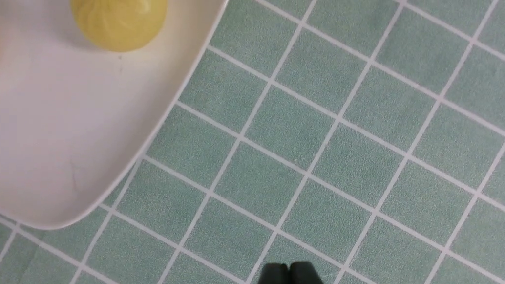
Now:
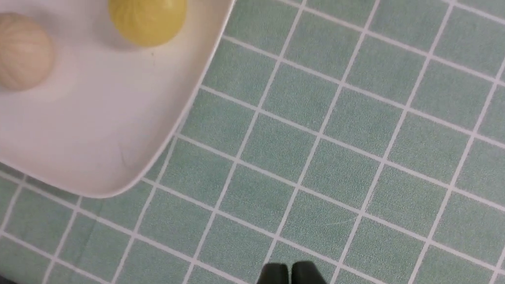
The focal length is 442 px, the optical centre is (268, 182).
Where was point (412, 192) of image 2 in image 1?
[403, 250]
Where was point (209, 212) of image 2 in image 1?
[172, 249]
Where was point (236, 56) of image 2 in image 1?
[220, 72]
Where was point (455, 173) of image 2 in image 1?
[452, 234]
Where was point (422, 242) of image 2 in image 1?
out of view
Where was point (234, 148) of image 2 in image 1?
[208, 179]
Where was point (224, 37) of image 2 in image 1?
[209, 47]
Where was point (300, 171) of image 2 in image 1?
[281, 213]
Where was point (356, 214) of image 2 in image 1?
[338, 268]
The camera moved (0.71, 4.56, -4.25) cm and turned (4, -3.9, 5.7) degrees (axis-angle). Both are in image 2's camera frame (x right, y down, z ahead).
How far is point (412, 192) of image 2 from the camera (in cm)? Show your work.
Same point in image 1: (403, 250)
Lens distortion: small
With the camera's turn undone = (403, 250) rotated by (-4, 3.9, -5.7) degrees = (446, 268)
Parallax in y = 268 − 192 = 76 px
Pixels from centre = 268 − 182 = 86 px
Depth = (focal length × move down − pixels from centre × move ahead) ÷ parallax = (442 × 4.56 − 86 × (-4.25)) ÷ 76 = (2015.52 − (-365.5)) ÷ 76 = 2381.02 ÷ 76 = 31.3 cm
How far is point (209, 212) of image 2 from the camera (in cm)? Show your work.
Same point in image 1: (172, 249)
Lens distortion: small
With the camera's turn undone = (172, 249) rotated by (-4, 3.9, -5.7) degrees = (211, 288)
Parallax in y = 288 − 212 = 76 px
Pixels from centre = 288 − 182 = 106 px
Depth = (focal length × move down − pixels from centre × move ahead) ÷ parallax = (442 × 4.56 − 106 × (-4.25)) ÷ 76 = (2015.52 − (-450.5)) ÷ 76 = 2466.02 ÷ 76 = 32.4 cm
